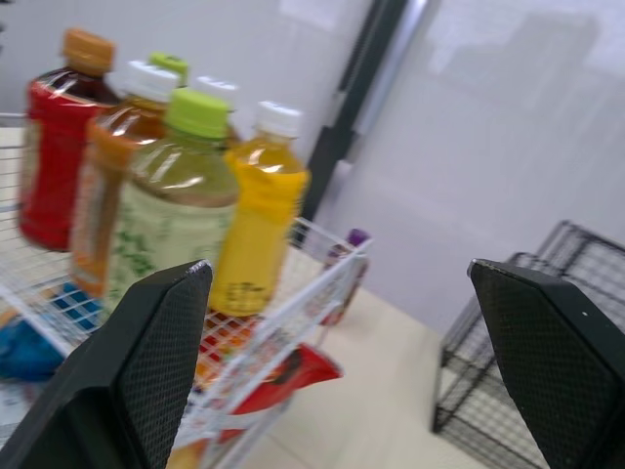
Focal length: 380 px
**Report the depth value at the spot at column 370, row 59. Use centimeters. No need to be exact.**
75

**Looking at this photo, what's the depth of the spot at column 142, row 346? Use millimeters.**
61

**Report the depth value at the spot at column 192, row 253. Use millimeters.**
213

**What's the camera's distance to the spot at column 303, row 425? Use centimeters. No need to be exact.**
40

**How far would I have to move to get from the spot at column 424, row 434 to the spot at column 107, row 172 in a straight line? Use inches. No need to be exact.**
17

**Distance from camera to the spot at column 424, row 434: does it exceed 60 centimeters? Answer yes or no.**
no

